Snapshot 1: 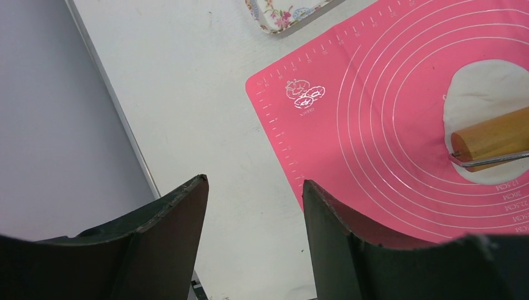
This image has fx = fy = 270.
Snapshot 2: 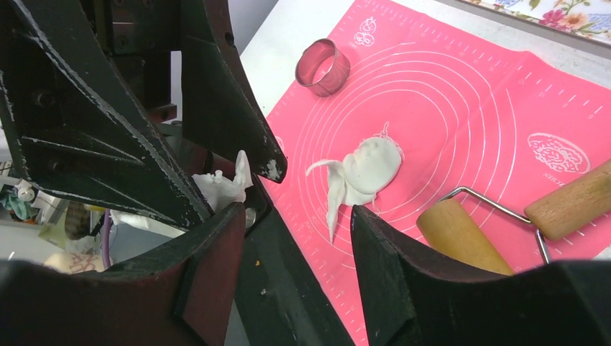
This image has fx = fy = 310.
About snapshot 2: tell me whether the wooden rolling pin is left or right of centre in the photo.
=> right
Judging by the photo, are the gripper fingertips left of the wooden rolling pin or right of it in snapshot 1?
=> left
